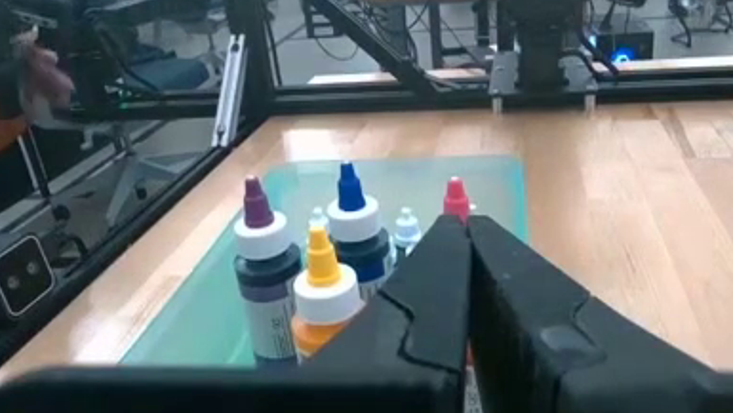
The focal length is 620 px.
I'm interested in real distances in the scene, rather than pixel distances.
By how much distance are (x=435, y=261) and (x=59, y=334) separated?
411mm

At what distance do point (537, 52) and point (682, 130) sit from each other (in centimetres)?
18.7

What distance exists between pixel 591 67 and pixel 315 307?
59.3 cm

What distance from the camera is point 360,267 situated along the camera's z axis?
0.324 metres

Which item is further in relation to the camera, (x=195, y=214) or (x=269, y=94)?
(x=269, y=94)

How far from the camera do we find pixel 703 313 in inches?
14.28

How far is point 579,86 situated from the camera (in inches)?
27.81

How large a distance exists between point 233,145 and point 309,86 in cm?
15.9

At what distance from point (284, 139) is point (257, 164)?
73mm

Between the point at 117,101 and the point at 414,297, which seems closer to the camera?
the point at 414,297

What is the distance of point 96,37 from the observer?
0.835 meters

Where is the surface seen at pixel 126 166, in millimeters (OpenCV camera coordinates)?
(-1103, -190, 2915)

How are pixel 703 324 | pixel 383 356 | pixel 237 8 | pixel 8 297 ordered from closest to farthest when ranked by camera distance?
pixel 383 356
pixel 703 324
pixel 8 297
pixel 237 8

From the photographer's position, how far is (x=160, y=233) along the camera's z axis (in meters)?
0.549

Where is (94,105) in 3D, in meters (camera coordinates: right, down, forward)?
(-0.381, -0.143, 0.881)

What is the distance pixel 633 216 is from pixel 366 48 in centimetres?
39.2

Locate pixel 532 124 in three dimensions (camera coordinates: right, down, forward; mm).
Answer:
(186, -92, 680)

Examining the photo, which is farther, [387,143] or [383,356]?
[387,143]

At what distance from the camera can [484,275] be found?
0.086 m

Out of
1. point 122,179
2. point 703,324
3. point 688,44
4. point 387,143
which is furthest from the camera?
point 688,44

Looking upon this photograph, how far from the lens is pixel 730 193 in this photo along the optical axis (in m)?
0.487

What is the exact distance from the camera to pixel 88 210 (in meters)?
2.741

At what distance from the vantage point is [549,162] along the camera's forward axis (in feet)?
1.913
